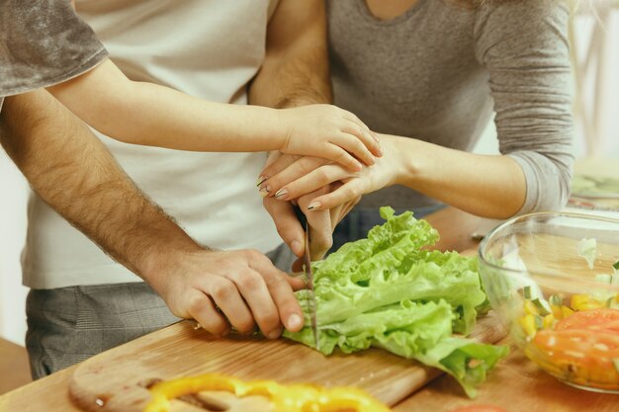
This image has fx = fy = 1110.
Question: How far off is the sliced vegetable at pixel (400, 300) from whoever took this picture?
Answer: 106 cm.

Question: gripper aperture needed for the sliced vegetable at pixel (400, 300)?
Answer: 12 cm.

